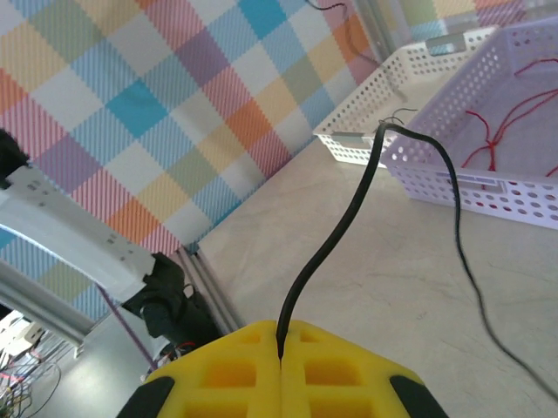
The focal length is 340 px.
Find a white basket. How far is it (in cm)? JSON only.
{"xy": [417, 70], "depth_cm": 72.7}
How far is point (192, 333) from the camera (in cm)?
49.7
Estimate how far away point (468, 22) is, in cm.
69.3
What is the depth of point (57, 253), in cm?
40.2
